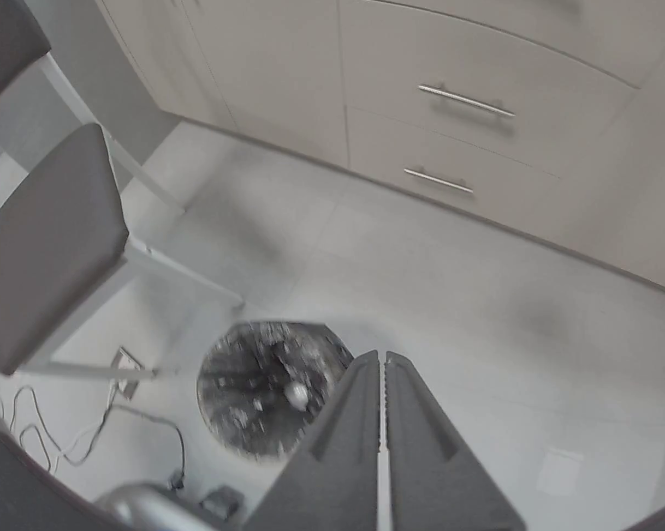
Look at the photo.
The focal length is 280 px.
In the comparison between the spot at pixel (455, 381) and the spot at pixel (309, 172), the closer to the camera is the spot at pixel (455, 381).
The camera sees the spot at pixel (589, 18) at a depth of 6.1 inches.
The real-world distance between the spot at pixel (267, 364) and the spot at pixel (240, 40) is approximately 24.6 inches.
Between the spot at pixel (193, 300) and the spot at pixel (267, 364), the one more in the foreground is the spot at pixel (267, 364).
